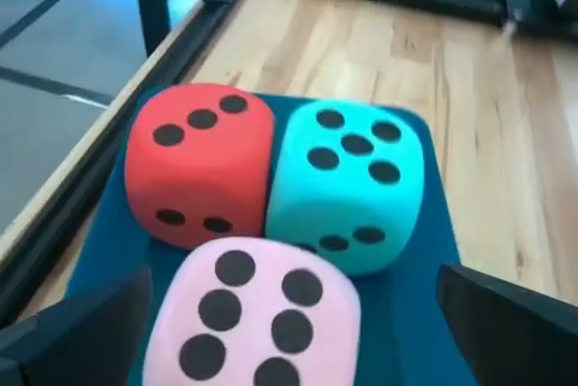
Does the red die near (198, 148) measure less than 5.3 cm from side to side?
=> no
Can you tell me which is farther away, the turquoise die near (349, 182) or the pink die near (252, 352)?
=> turquoise die
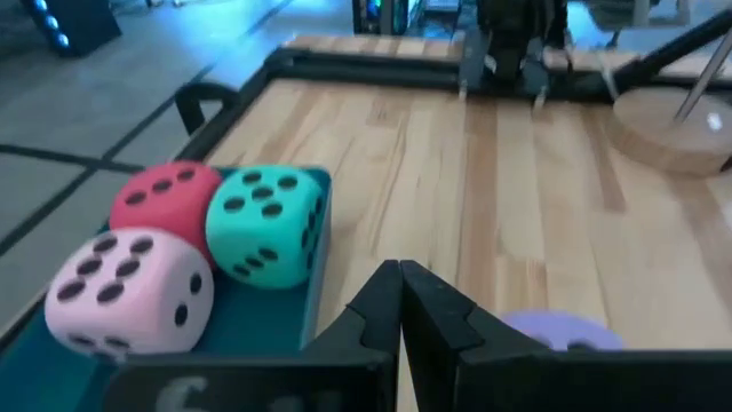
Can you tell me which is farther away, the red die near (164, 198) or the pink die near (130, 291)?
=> red die
